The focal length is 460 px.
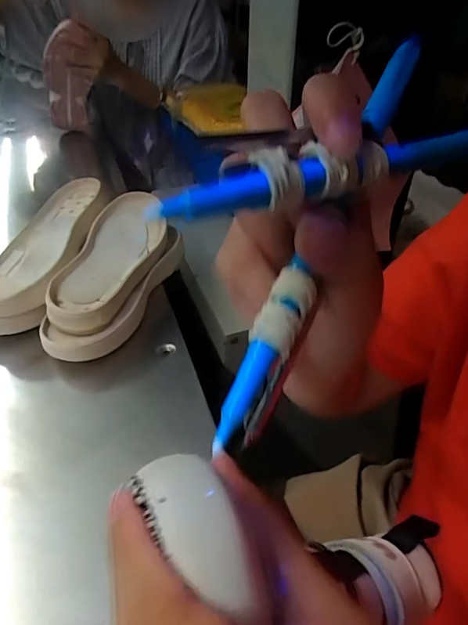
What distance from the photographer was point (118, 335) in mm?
488

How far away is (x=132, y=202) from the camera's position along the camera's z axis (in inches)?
23.72

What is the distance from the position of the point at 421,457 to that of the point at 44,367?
0.399m

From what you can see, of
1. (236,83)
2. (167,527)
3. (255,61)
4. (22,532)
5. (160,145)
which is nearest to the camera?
(167,527)

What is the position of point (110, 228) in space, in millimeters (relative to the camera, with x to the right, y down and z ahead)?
(-153, -104, 575)

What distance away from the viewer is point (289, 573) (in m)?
0.149

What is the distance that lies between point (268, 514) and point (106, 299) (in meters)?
0.370

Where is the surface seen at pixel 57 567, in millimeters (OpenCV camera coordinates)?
(-126, 182, 332)

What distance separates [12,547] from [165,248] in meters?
0.354

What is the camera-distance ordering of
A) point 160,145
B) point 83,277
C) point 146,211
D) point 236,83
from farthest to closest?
point 160,145, point 236,83, point 146,211, point 83,277

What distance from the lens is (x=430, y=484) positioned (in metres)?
0.342

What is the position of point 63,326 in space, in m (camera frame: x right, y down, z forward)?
(-0.174, 0.015, 0.472)

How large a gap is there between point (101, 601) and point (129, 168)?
2.977ft

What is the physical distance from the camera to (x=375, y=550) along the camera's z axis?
8.97 inches

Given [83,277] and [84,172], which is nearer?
[83,277]

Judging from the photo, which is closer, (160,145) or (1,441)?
(1,441)

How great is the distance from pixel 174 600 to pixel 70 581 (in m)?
0.263

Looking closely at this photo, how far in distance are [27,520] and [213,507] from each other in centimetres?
28.7

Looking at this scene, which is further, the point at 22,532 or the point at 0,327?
the point at 0,327

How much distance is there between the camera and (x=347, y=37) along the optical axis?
40.5cm

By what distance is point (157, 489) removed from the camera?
141mm

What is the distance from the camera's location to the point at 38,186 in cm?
98.8

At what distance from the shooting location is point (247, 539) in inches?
5.30
